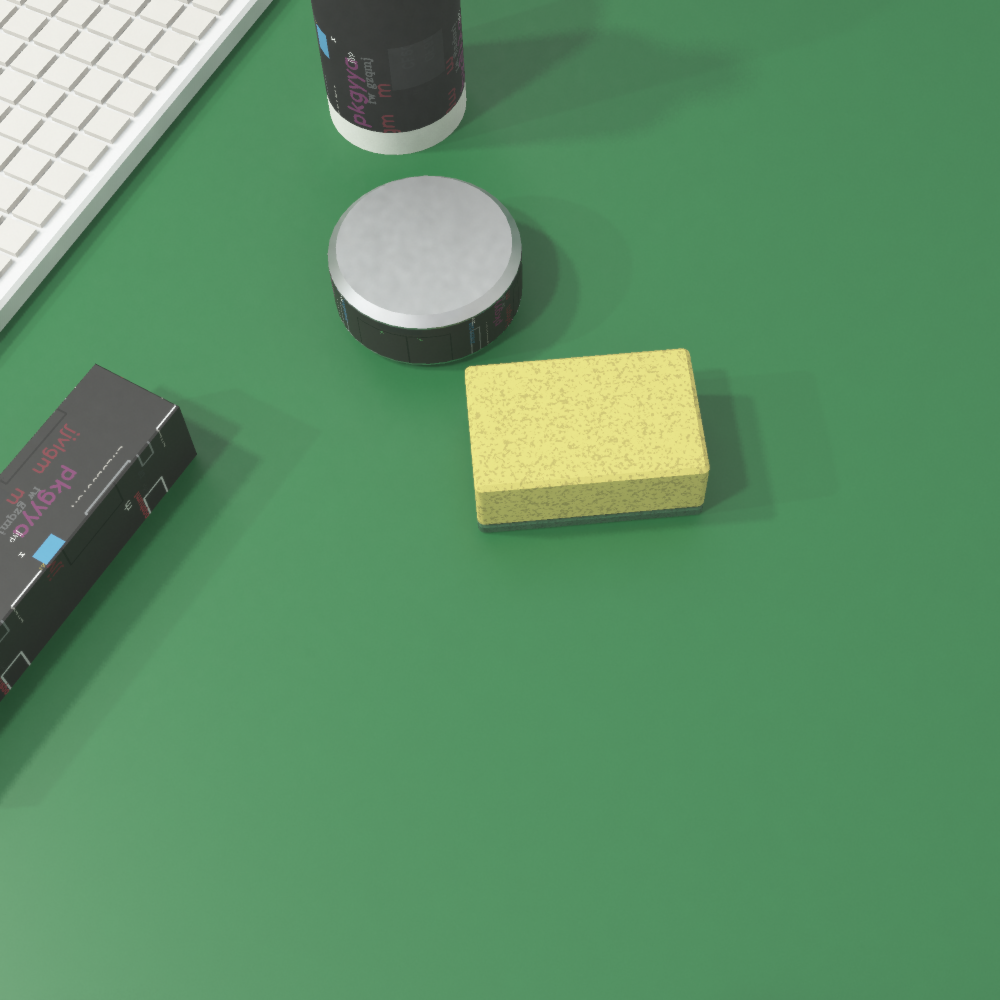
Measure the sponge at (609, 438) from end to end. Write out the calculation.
Real span ≈ 9.3 cm
Edges: (471, 450), (702, 430)
Span in pixels = sqrt((702 - 471)^2 + (450 - 430)^2) = 232 px
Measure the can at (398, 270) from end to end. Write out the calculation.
Real span ≈ 8.3 cm
Edges: (330, 273), (521, 267)
Span in pixels = sqrt((521 - 330)^2 + (273 - 267)^2) = 191 px
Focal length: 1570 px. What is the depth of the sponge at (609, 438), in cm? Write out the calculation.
Distance from the camera = focal length * real span / span in pixels = 1570 * 9.3 / 232 = 62.9 cm
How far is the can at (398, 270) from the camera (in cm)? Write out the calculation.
Distance from the camera = focal length * real span / span in pixels = 1570 * 8.3 / 191 = 68.2 cm
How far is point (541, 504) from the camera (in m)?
0.63
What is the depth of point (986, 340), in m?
0.69
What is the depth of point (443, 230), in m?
0.69
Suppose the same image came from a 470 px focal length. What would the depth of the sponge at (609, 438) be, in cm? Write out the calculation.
Distance from the camera = focal length * real span / span in pixels = 470 * 9.3 / 232 = 18.8 cm
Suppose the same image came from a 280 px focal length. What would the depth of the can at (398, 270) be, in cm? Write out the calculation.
Distance from the camera = focal length * real span / span in pixels = 280 * 8.3 / 191 = 12.2 cm
